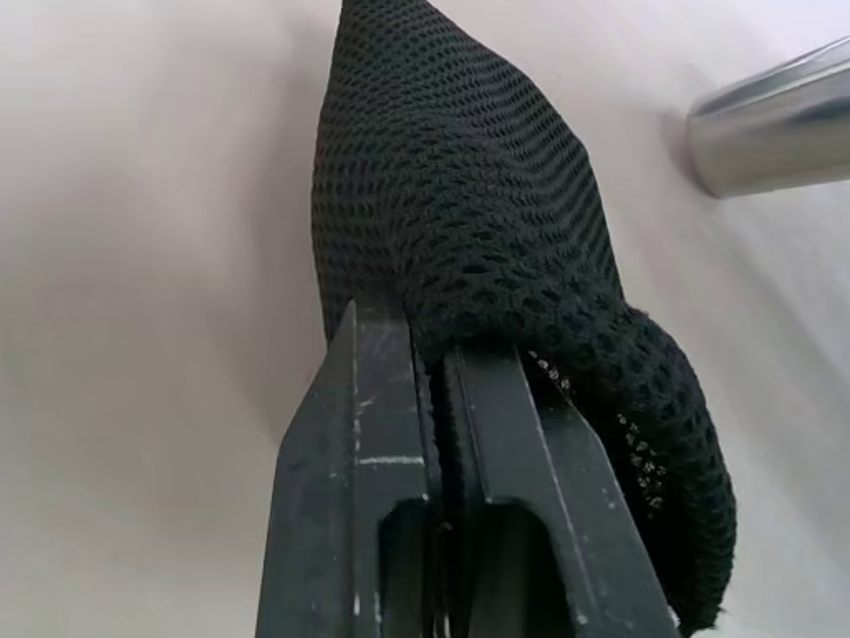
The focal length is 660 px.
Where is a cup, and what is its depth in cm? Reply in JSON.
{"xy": [787, 126], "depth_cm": 23.7}
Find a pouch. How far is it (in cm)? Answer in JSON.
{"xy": [459, 179], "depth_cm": 10.2}
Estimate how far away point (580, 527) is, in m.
0.056
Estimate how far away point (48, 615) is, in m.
0.111
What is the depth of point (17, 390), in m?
0.126
